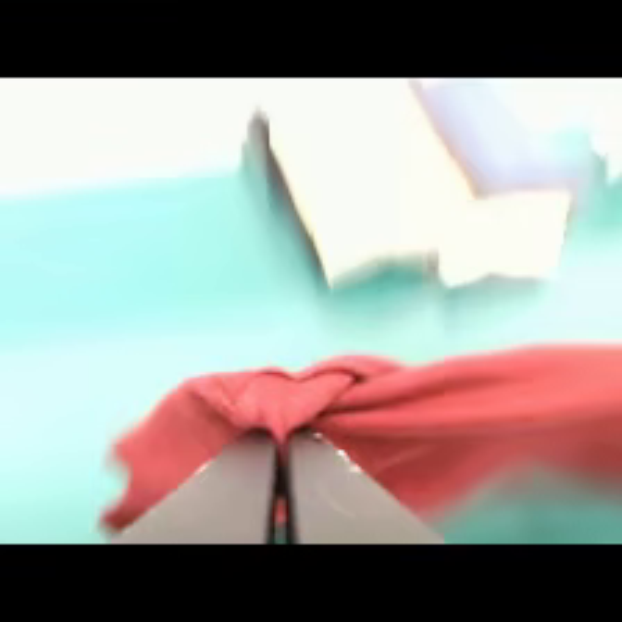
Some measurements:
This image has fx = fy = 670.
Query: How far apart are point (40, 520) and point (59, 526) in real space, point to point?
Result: 2.1 cm
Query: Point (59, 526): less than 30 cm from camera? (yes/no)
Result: No
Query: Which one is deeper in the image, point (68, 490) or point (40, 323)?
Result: Point (40, 323)
